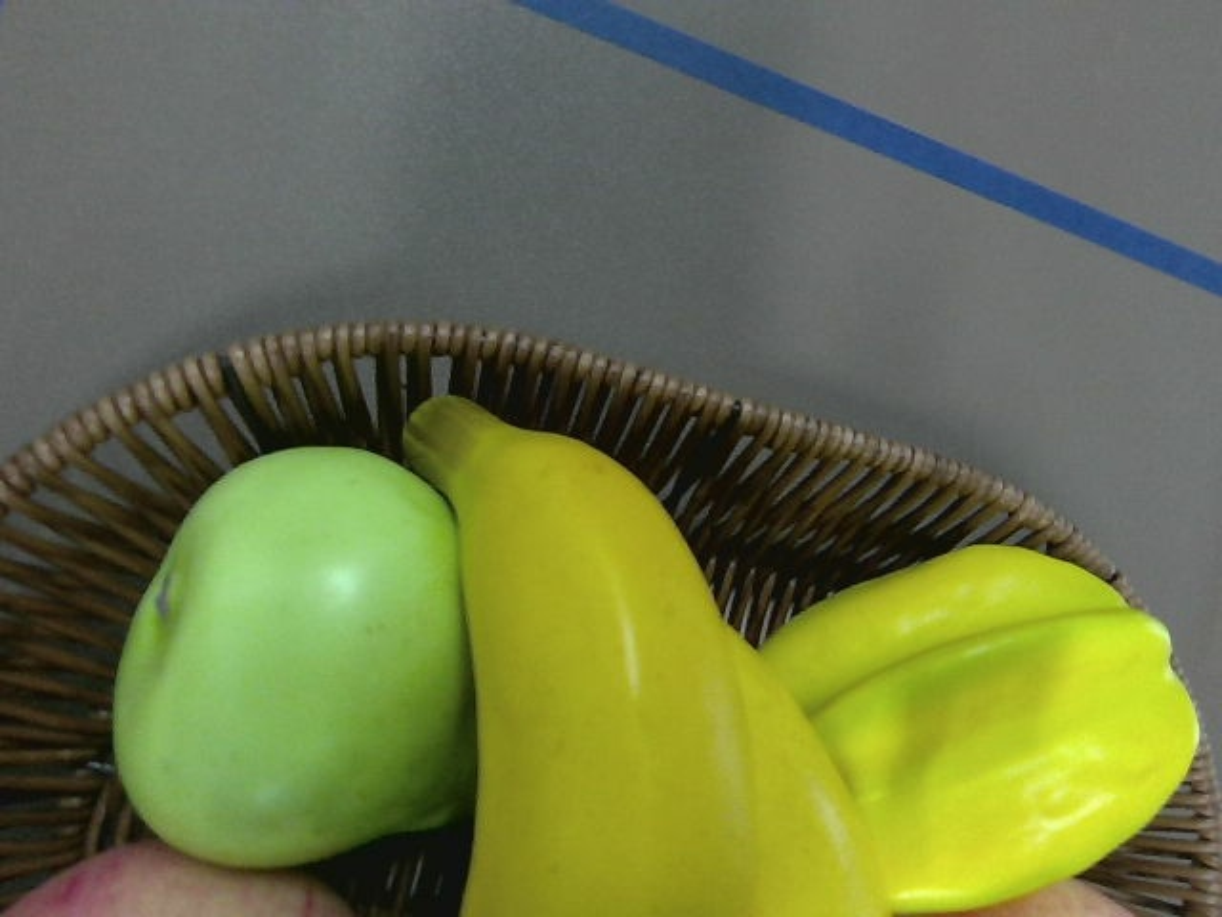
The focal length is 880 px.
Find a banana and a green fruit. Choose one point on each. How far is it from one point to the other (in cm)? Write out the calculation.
Banana: at (652, 763), depth: about 11.6 cm
Green fruit: at (294, 707), depth: about 13.9 cm
Offset in the image plane: about 5.5 cm
Depth offset = 13.9 - 11.6 = 2.3 cm
Distance = sqrt(offset in the image plane^2 + depth offset^2) = sqrt(5.5^2 + 2.3^2) = 6.0 cm
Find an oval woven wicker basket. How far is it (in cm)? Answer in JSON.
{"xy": [795, 507], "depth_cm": 21.0}
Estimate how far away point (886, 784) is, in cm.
16.9
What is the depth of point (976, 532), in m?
0.212
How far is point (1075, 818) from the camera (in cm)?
16.8
